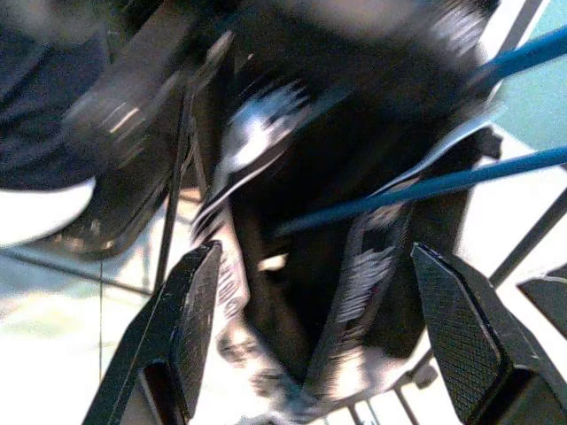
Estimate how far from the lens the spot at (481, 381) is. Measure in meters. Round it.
That's 0.07 m.
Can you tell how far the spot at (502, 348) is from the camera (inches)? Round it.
3 in from the camera.
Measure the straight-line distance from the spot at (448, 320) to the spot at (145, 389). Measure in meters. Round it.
Straight line: 0.07 m.
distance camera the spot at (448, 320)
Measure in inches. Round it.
Roughly 3 in from the viewpoint.
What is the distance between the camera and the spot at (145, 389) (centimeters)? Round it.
Close to 7 cm.
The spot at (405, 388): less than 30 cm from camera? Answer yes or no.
no
